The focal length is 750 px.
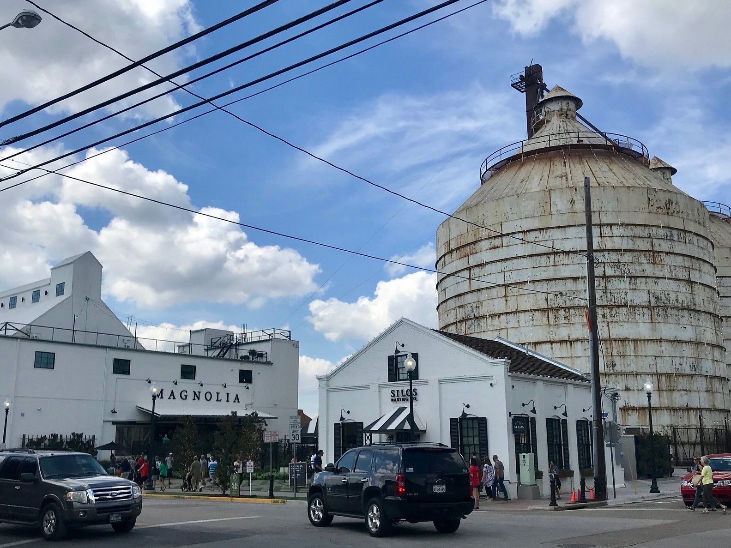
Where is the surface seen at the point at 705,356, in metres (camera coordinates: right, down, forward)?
(25.00, 6.04, 54.59)

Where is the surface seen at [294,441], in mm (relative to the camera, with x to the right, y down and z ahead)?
(-3006, 7148, 31839)

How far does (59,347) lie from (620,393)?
37.2m

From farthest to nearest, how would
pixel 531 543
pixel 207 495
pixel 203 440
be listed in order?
1. pixel 203 440
2. pixel 207 495
3. pixel 531 543

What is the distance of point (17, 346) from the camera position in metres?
45.8

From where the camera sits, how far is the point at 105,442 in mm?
49606

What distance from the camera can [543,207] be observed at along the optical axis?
54369 mm

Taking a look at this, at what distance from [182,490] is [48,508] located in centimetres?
2046

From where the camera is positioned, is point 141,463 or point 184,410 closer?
point 141,463

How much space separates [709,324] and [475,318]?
1753cm

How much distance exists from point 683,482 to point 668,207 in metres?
35.4

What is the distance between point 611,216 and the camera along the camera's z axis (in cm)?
5375

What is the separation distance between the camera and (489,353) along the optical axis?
34.0 m

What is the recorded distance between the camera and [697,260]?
55958 mm

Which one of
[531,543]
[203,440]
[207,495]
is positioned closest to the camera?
[531,543]

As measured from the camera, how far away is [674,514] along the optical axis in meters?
20.8

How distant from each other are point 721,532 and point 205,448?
3647 cm

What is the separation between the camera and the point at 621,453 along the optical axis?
121 feet

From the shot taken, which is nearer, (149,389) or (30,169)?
(30,169)

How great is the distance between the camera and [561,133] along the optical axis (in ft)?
206

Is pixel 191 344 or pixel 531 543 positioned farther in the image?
pixel 191 344

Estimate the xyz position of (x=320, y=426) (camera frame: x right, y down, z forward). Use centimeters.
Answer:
(-212, 715, 3503)

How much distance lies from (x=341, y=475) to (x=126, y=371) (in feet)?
126
